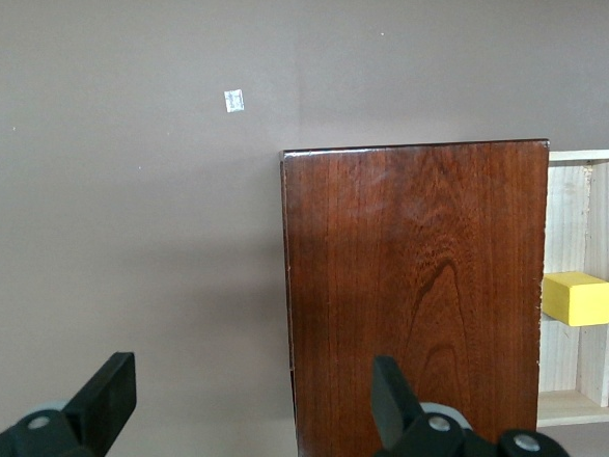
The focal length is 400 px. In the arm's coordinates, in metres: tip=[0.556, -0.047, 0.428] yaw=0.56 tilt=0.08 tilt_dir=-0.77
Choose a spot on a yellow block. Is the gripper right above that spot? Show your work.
Yellow block: pixel (575, 296)
Going straight down, the gripper lands at: (268, 206)
Offset right in the picture: about 0.347 m
Offset up in the picture: about -0.084 m
Picture right, in the arm's axes = (cos(yaw), sin(yaw)) = (cos(0.56), sin(0.56)) = (0.847, 0.531)
Picture up, in the arm's axes = (-sin(yaw), cos(yaw)) = (-0.531, 0.847)
Move = offset right * picture right + offset up * picture up = 0.347 * (0.847, 0.531) + (-0.084) * (-0.531, 0.847) = (0.339, 0.113) m
Target = tip + move = (0.556, -0.047) + (0.339, 0.113) = (0.895, 0.066) m
Length of the move = sqrt(0.339^2 + 0.113^2) = 0.357 m
Lined up (within 0.02 m)? 0.357 >= 0.02, so no
